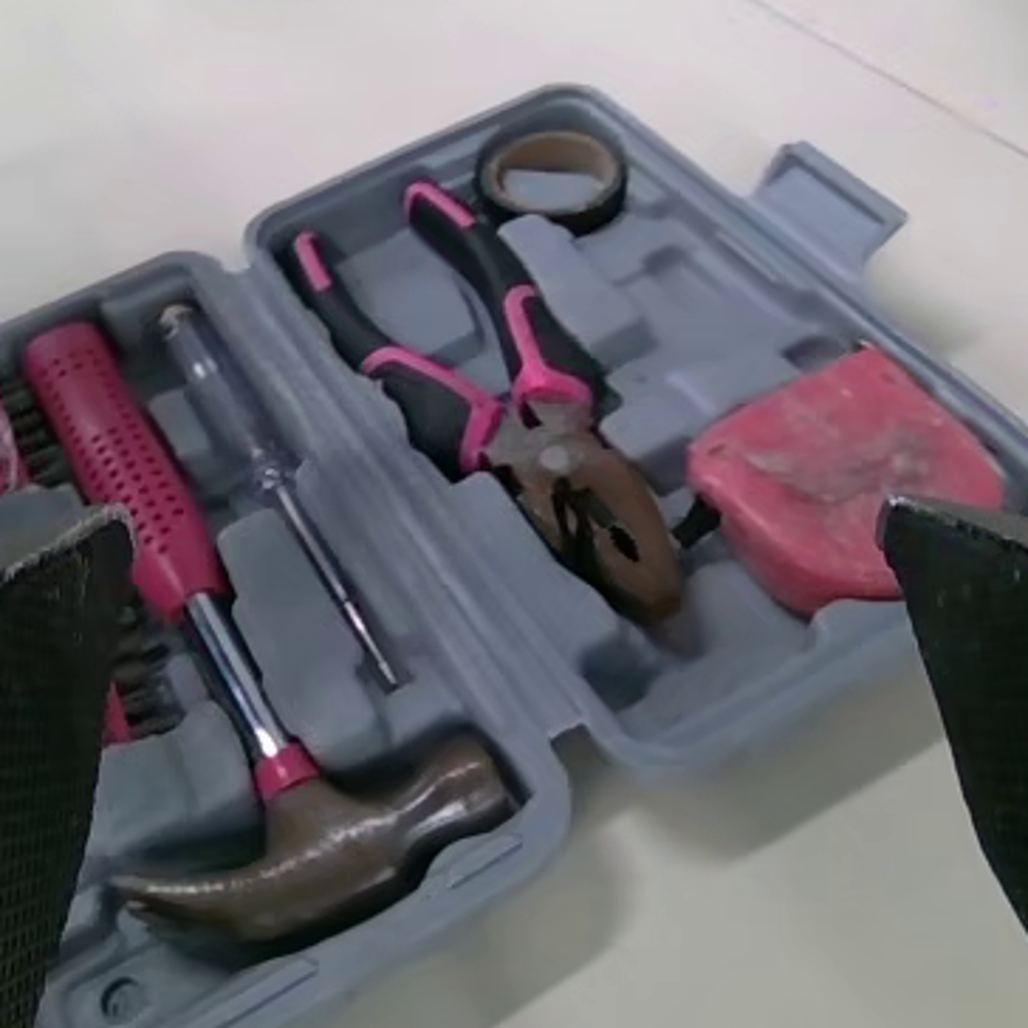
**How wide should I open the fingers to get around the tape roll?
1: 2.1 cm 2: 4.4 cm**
2: 4.4 cm

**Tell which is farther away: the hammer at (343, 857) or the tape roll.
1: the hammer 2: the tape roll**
2: the tape roll

